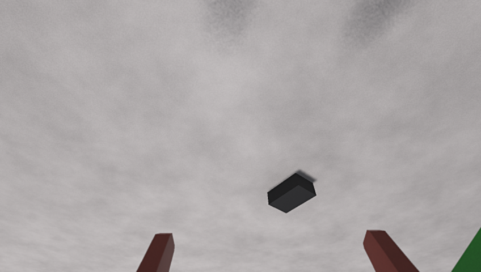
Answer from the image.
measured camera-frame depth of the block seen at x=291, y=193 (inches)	9
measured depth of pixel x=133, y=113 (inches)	8
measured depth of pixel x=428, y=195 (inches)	10
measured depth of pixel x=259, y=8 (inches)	6
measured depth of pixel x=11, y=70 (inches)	7
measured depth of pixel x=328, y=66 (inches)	6
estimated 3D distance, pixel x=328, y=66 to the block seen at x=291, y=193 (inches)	5
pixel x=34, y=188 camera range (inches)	10
